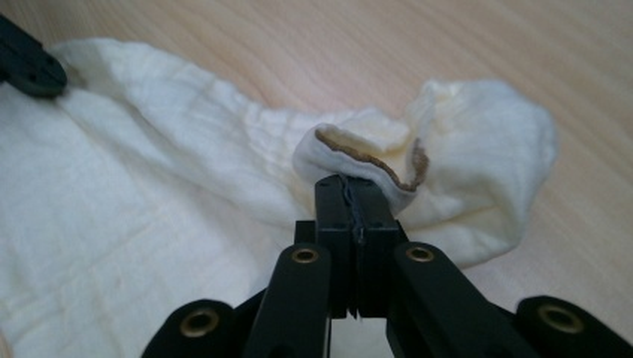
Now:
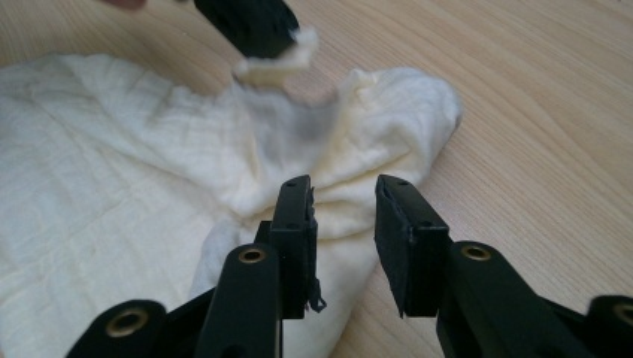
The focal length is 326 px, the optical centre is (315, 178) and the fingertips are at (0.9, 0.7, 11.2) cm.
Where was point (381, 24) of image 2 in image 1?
[439, 26]
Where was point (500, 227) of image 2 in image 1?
[581, 284]
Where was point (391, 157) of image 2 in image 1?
[471, 208]
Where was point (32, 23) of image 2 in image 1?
[50, 8]
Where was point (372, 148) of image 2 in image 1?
[449, 195]
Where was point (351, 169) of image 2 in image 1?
[422, 217]
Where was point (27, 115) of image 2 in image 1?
[48, 117]
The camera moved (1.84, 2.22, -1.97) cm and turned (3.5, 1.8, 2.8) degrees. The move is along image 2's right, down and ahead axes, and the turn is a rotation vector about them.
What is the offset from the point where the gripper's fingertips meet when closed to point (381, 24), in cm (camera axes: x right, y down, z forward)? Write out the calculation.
In image 1: (439, 26)
Lens distortion: small
Corrected for the turn = (439, 26) rotated by (-3.5, -1.8, -2.8) degrees = (418, 46)
Shift in x = 418 - 381 = 37 px
Pixels from centre = 418 - 315 = 103 px
Depth = (focal length * move right - pixels from centre * move ahead) / shift = (326 * 1.84 - 103 * (-1.97)) / 37 = (599.84 - (-202.91)) / 37 = 802.75 / 37 = 21.7 cm
Right of the camera = (x - centre x) * depth / focal length = (381 - 315) * 21.7 / 326 = 4.4 cm
Down from the camera = (y - centre y) * depth / focal length = (24 - 178) * 21.7 / 326 = -10.3 cm
From the fingertips = (right, down, depth) - fingertips = (4.4, -10.3, 21.7) - (0.9, 0.7, 11.2) = (3.5, -11.0, 10.5) cm
If I closed now, would that point be between the fingertips? no
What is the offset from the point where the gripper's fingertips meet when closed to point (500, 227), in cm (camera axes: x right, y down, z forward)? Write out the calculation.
In image 1: (581, 284)
Lens distortion: small
Corrected for the turn = (581, 284) rotated by (-3.5, -1.8, -2.8) degrees = (575, 291)
Shift in x = 575 - 500 = 75 px
Pixels from centre = 575 - 315 = 260 px
Depth = (focal length * move right - pixels from centre * move ahead) / shift = (326 * 1.84 - 260 * (-1.97)) / 75 = (599.84 - (-512.2)) / 75 = 1112.04 / 75 = 14.8 cm
Right of the camera = (x - centre x) * depth / focal length = (500 - 315) * 14.8 / 326 = 8.4 cm
Down from the camera = (y - centre y) * depth / focal length = (227 - 178) * 14.8 / 326 = 2.2 cm
From the fingertips = (right, down, depth) - fingertips = (8.4, 2.2, 14.8) - (0.9, 0.7, 11.2) = (7.5, 1.5, 3.6) cm
If I closed now, would that point be between the fingertips? no
